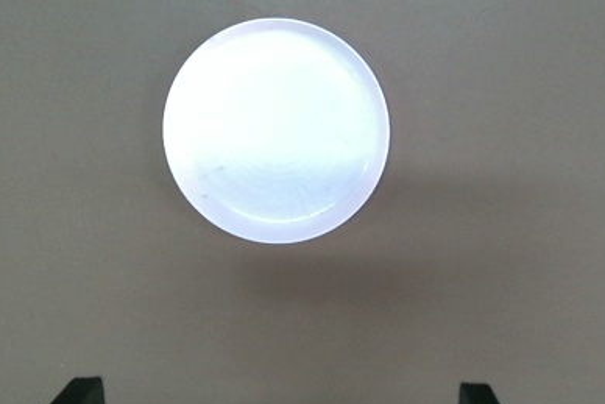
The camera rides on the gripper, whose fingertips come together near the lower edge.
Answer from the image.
Prompt: Quick check: fingertips to the white plate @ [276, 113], along the approach axis, how far?
Response: 351 mm

Prompt: Relative to the claw's center line in the wrist camera, how far up or down is the white plate?
Response: up: 73 mm

Prompt: Where does the white plate sit laterally compared with the fingertips?
Response: left: 27 mm

